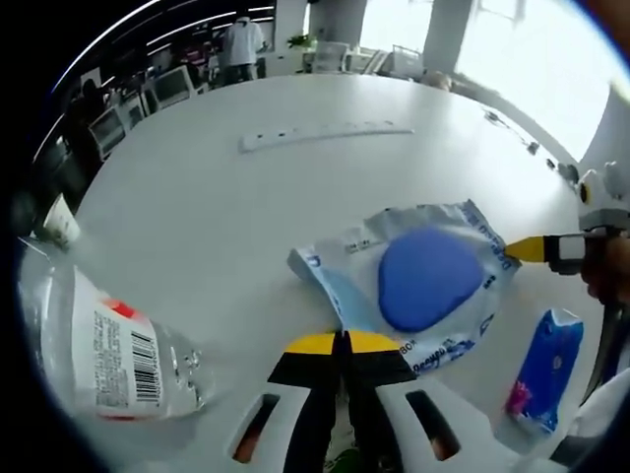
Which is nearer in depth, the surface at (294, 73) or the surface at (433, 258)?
The surface at (433, 258)
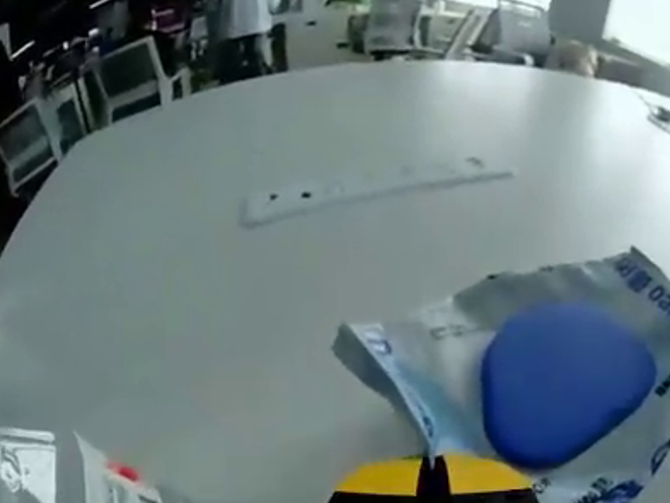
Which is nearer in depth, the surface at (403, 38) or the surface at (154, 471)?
The surface at (154, 471)
